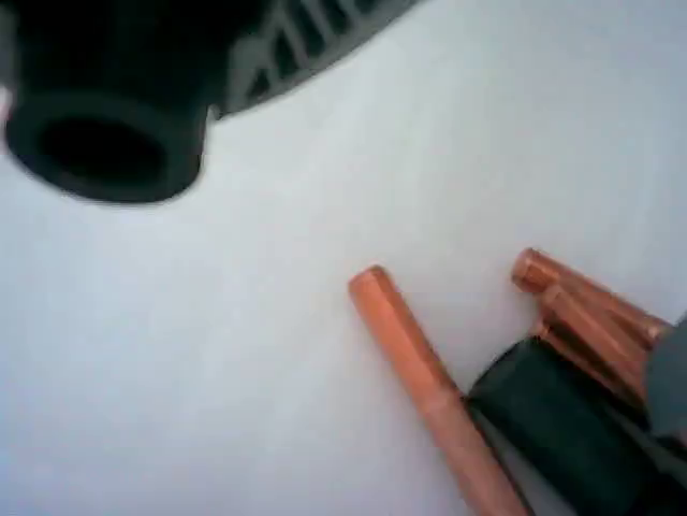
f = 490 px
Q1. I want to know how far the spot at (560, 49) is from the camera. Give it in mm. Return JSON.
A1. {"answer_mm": 214}

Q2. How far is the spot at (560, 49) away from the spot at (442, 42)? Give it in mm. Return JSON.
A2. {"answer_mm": 52}

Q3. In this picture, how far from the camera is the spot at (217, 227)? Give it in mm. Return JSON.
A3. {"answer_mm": 229}

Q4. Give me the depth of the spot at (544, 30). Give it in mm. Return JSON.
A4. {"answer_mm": 212}

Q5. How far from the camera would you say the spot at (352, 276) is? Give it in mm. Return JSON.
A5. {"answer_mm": 232}

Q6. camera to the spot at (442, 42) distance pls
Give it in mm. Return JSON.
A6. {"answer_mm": 214}

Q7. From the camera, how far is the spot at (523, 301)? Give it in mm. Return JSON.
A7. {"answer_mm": 234}

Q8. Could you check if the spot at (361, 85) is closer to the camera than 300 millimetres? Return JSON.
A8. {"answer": true}

